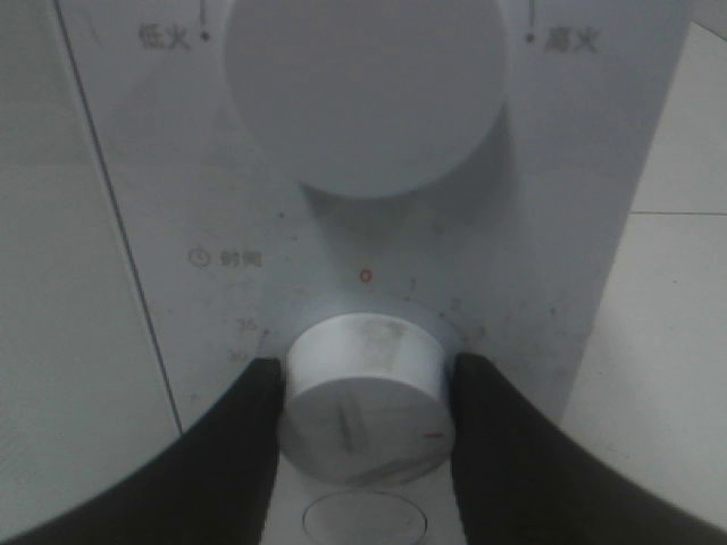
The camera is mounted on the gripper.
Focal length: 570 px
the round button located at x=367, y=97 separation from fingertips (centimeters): 7.0
